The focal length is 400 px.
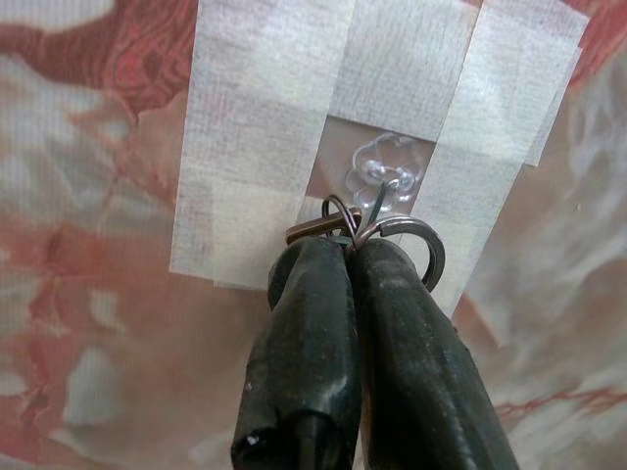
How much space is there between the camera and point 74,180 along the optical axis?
0.11 metres

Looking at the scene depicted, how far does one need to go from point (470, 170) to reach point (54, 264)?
131 millimetres

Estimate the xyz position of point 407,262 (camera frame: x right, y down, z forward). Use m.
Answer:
(0.025, 0.009, 0.100)

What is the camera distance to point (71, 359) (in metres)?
0.13

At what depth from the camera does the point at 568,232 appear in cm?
14.6

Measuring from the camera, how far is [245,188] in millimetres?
115

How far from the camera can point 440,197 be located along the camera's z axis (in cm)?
12.7

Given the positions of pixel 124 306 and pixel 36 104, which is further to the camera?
pixel 124 306

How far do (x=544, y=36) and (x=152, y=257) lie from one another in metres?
0.13

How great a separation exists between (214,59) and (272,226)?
5.0 centimetres

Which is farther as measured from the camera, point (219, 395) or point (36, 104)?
point (219, 395)

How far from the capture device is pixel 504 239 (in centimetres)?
13.9

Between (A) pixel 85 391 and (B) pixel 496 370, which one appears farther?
(B) pixel 496 370

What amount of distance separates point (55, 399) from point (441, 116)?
0.529 feet

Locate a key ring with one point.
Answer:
(393, 240)

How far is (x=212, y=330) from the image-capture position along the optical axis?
13.7 cm

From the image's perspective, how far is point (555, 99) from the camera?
0.380 ft

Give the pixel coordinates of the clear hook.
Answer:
(384, 177)

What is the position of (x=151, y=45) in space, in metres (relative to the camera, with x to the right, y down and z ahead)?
(-0.039, -0.045, 0.096)
